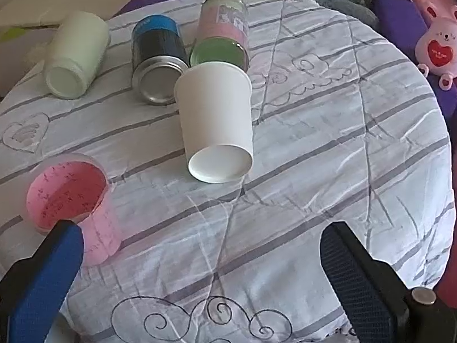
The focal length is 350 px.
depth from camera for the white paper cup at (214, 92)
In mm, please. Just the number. 288
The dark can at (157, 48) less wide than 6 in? yes
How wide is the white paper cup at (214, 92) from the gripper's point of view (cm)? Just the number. 6
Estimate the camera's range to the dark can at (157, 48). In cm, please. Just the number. 36
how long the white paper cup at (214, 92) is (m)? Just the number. 0.10
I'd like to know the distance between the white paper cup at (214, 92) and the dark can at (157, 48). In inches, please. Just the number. 4
